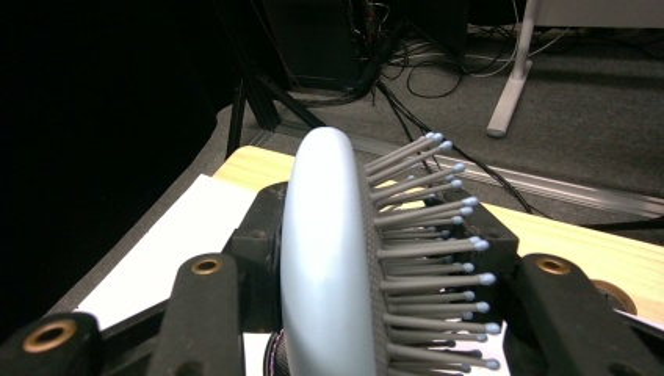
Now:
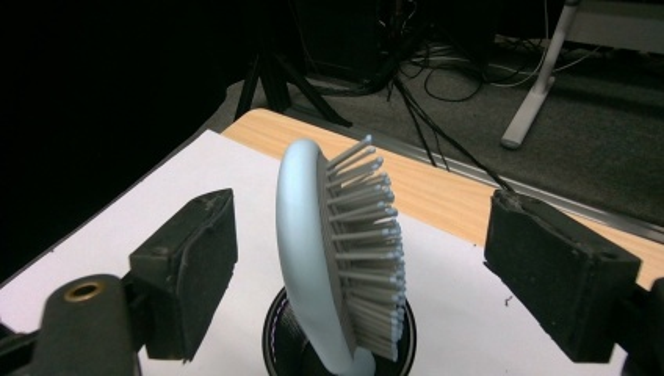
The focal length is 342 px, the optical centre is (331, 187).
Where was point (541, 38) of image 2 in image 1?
[513, 23]
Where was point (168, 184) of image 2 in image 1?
[172, 232]
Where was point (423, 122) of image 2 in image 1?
[410, 122]
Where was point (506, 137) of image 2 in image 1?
[491, 126]
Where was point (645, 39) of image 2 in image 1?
[610, 16]
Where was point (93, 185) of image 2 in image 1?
[101, 228]
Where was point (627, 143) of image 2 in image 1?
[608, 117]
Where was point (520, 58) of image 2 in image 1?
[496, 45]
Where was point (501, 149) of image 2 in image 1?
[488, 139]
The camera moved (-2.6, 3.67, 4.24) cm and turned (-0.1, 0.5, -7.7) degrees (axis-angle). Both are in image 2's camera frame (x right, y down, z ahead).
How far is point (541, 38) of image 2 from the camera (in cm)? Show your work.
In image 1: (513, 23)
Lens distortion: small
Corrected for the turn = (513, 23) rotated by (0.1, -0.5, 7.7) degrees = (530, 49)
Shift in x = 530 − 541 = -11 px
Pixels from centre = 530 − 331 = 199 px
Depth = (focal length × move right − pixels from centre × move ahead) ÷ shift = (342 × (-2.6) − 199 × 4.24) ÷ (-11) = (-889.2 − 843.76) ÷ (-11) = -1732.96 ÷ (-11) = 157.5 cm
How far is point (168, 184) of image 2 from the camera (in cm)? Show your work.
In image 1: (172, 232)
Lens distortion: small
Corrected for the turn = (172, 232) rotated by (0.1, -0.5, 7.7) degrees = (164, 210)
Shift in y = 210 − 184 = 26 px
Pixels from centre = 210 − 187 = 23 px
Depth = (focal length × move down − pixels from centre × move ahead) ÷ shift = (342 × 3.67 − 23 × 4.24) ÷ 26 = (1255.14 − 97.52) ÷ 26 = 1157.62 ÷ 26 = 44.5 cm
